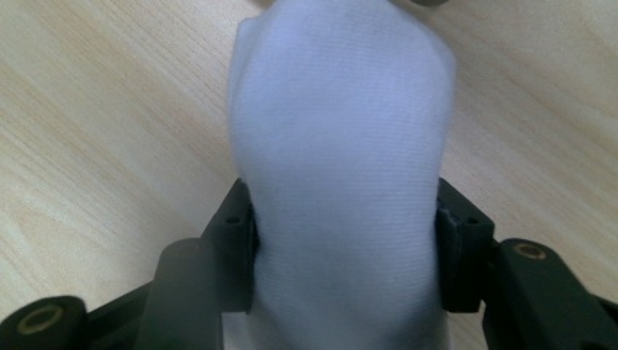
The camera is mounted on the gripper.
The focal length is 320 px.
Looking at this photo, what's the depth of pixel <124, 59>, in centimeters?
11.0 centimeters.

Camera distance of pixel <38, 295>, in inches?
I'd estimate 4.4 inches.

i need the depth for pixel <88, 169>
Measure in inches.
It's roughly 4.4 inches from the lens.

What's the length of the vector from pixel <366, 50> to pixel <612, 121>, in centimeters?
Close to 9.8 centimeters.

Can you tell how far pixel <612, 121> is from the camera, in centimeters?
Close to 10.8 centimeters.

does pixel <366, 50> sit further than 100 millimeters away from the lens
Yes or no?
No.

